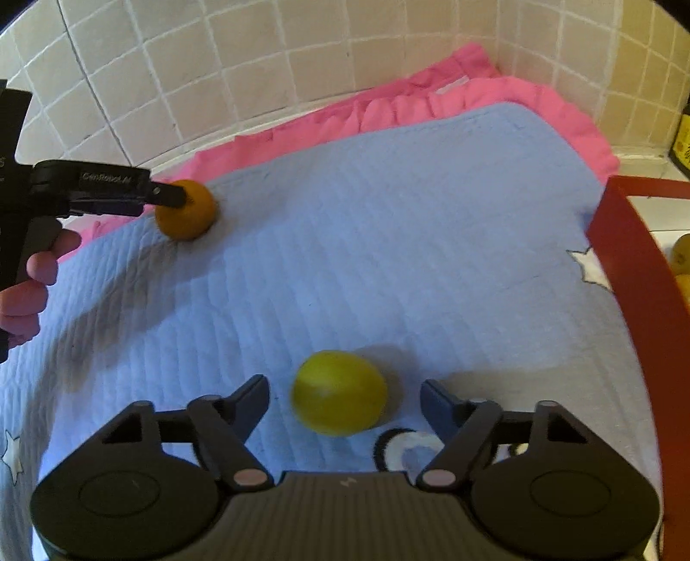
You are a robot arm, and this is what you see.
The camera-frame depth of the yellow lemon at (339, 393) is 14.8 centimetres.
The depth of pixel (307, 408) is 15.1 centimetres.
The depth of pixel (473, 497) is 4.8 centimetres.
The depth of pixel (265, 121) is 34.5 centimetres.
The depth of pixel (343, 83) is 33.3 centimetres.
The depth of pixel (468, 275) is 21.8 centimetres.
